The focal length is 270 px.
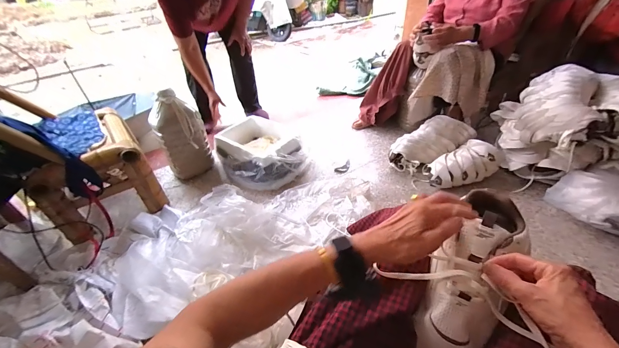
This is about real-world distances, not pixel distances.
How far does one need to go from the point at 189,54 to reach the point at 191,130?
0.340 m

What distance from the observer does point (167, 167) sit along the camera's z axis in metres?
1.339

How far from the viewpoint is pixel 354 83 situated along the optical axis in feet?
6.249

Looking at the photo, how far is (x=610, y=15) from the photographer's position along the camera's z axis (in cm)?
130.7

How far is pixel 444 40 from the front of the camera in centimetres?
117.6

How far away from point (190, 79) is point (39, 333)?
1193mm

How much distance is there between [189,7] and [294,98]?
0.857 m

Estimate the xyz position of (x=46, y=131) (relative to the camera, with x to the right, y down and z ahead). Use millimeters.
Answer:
(-1006, -161, 1029)

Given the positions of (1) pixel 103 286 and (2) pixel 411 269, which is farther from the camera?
(1) pixel 103 286

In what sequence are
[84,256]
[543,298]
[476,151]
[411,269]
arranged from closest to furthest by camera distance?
[543,298] < [411,269] < [84,256] < [476,151]

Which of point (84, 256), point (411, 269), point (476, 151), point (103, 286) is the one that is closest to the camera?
point (411, 269)

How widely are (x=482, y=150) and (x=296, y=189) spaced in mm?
777

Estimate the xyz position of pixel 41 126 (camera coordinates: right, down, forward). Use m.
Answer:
(-1.049, -0.186, 1.053)

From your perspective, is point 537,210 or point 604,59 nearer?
point 537,210

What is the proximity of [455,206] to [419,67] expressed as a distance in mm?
1123

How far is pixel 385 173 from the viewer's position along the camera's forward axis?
123.3 centimetres

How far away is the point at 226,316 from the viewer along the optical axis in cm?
29.3

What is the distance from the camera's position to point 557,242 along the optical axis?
0.893m

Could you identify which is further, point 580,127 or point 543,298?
point 580,127

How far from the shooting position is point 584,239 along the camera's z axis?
889 mm

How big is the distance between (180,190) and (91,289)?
1.729 feet

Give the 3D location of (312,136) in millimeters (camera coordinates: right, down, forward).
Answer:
(17, -193, 1388)

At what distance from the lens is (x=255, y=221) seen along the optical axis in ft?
3.102
